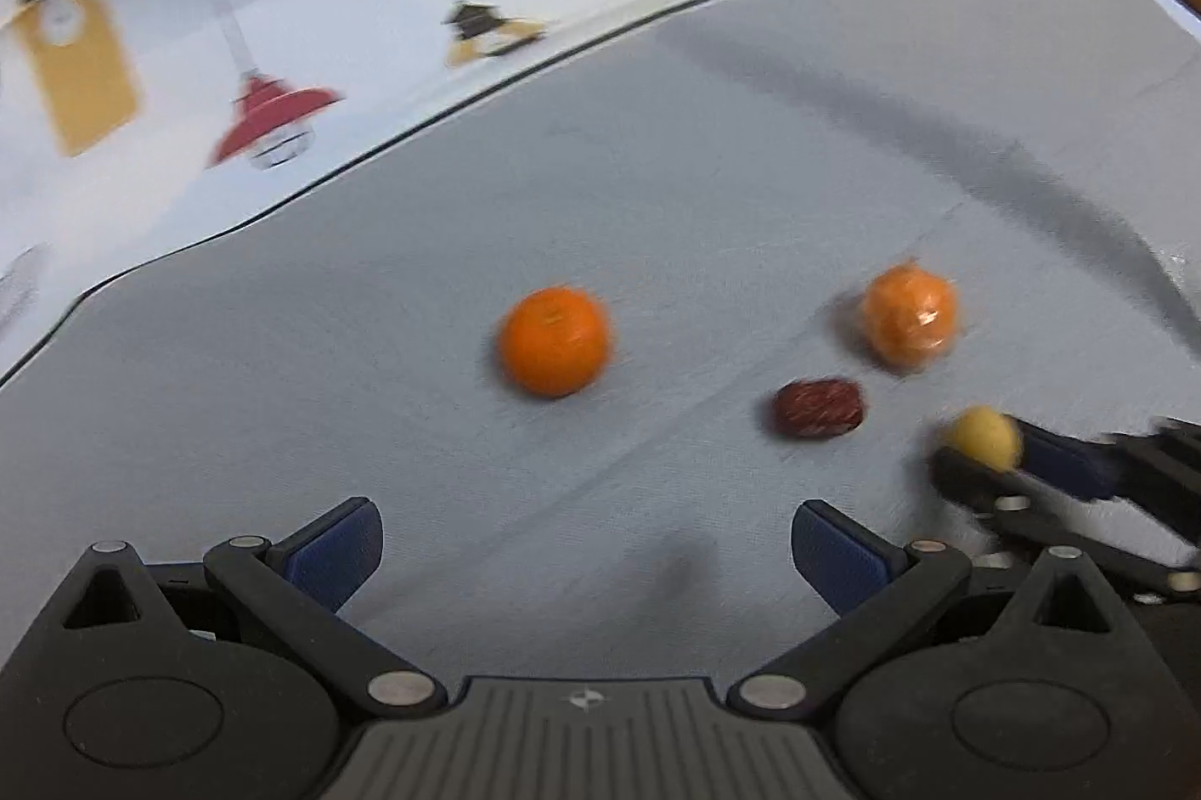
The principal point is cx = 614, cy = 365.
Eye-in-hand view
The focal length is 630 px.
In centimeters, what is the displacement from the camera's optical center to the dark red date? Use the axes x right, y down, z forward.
(7.5, 1.9, 20.1)
